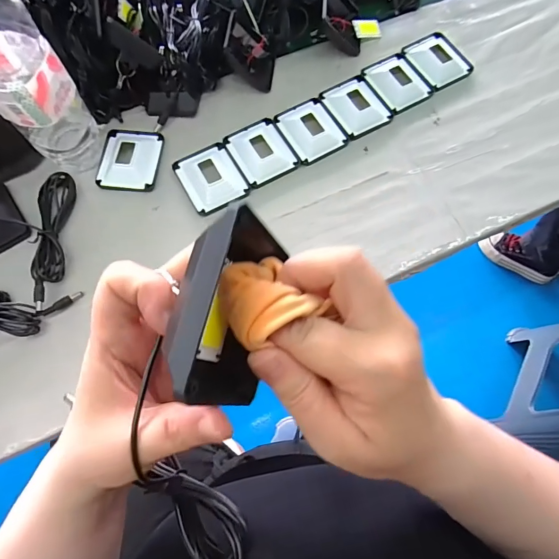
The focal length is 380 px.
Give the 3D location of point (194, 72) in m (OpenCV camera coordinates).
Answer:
(-0.103, -0.251, 0.457)

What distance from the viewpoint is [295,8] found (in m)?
0.489

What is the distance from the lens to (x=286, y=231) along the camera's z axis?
1.401ft

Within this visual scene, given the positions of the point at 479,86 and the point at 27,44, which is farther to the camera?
the point at 479,86

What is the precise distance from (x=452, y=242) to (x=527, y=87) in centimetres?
26.1

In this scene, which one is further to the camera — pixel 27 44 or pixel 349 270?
pixel 27 44

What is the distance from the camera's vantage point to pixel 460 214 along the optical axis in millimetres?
438

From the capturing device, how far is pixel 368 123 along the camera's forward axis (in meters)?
0.465

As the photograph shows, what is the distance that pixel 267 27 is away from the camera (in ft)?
1.623

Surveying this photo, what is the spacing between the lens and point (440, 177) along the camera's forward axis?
1.487 ft

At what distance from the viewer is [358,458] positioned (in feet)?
0.517

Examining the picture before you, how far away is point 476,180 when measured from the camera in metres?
0.451

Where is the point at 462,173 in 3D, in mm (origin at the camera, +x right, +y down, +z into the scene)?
(221, -128, 454)

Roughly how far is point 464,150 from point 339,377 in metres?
0.417

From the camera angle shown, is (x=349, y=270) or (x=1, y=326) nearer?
(x=349, y=270)

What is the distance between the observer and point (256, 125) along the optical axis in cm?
46.9

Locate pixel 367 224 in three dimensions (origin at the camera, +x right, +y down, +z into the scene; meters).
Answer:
(0.101, -0.062, 0.430)

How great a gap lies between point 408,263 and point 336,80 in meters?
0.261

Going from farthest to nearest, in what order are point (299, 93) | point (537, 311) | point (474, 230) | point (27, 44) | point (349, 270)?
point (537, 311) > point (299, 93) > point (474, 230) > point (27, 44) > point (349, 270)

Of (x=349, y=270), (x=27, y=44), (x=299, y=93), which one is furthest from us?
(x=299, y=93)

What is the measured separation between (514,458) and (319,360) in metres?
0.148

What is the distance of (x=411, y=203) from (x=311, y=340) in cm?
34.0

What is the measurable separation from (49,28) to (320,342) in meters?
0.529
